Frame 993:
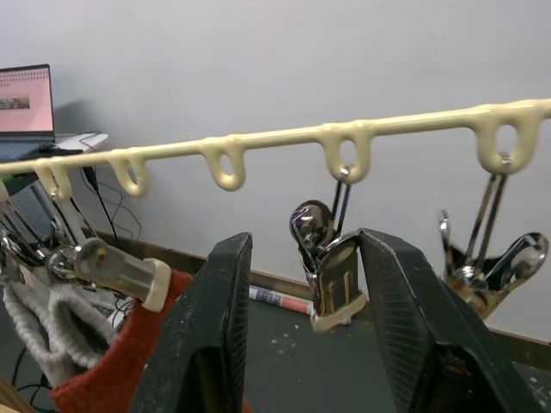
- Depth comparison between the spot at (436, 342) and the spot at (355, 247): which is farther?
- the spot at (355, 247)
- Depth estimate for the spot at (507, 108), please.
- 9.4cm
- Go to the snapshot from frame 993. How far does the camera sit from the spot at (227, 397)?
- 6.4cm
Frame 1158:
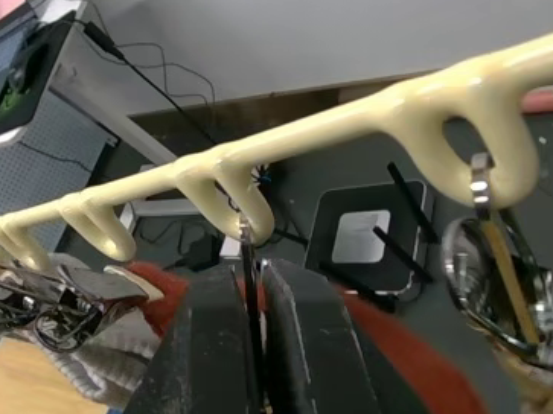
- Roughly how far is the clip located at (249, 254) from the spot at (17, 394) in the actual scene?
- 57.4cm
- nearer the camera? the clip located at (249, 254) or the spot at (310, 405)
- the spot at (310, 405)
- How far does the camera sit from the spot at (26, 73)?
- 111.8cm
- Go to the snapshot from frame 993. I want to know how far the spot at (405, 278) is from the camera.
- 7.1cm
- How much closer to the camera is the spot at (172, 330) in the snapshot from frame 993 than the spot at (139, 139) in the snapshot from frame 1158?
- 115.1cm
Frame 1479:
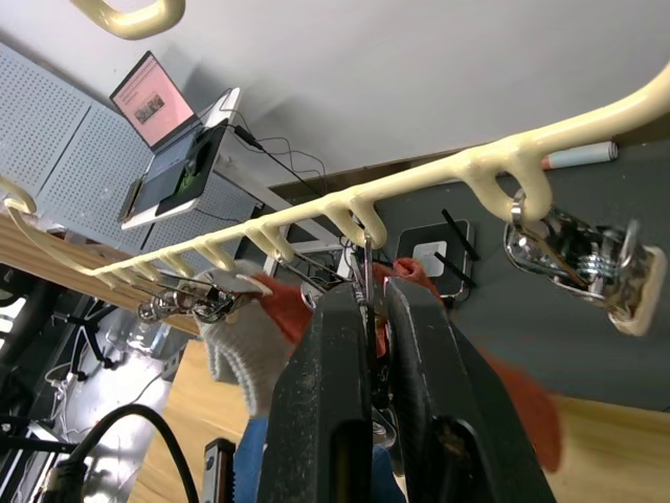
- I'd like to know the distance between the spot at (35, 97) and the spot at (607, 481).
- 181.6cm
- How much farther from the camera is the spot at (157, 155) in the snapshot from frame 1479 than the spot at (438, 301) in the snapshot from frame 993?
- 134.1cm
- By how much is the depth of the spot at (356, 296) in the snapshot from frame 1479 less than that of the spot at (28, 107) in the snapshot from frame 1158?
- 95.7cm
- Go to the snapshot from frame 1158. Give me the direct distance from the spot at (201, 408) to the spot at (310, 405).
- 1.2cm
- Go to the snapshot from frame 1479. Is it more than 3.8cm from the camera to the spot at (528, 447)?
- yep
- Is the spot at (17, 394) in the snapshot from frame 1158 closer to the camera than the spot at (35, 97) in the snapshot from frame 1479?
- yep
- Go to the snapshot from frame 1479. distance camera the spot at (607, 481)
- 26.9cm
